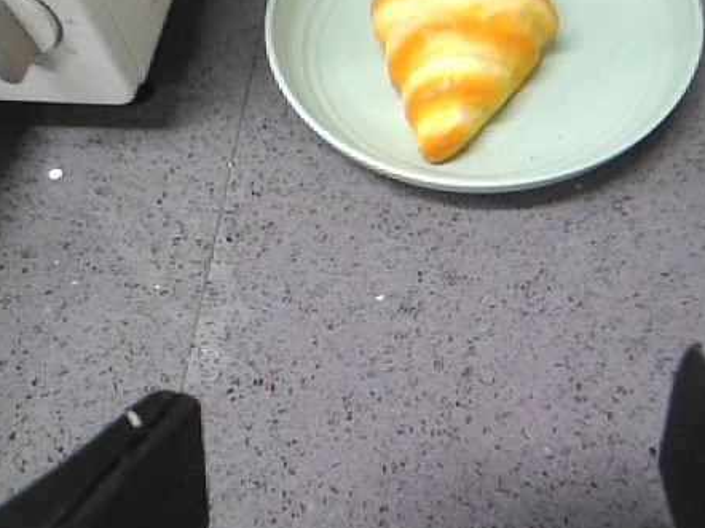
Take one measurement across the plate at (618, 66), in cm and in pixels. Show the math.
Real size ~ 19.3 cm
Opposite edges: (265, 31), (702, 31)
Size in pixels = 702 - 265 = 437 px
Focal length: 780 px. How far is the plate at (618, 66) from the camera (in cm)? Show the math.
Distance = focal length * real size / size in pixels = 780 * 19.3 / 437 = 34.4 cm
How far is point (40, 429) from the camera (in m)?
0.296
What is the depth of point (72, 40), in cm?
30.5
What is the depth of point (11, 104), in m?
0.379
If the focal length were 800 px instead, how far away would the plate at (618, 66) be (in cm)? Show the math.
Distance = focal length * real size / size in pixels = 800 * 19.3 / 437 = 35.3 cm
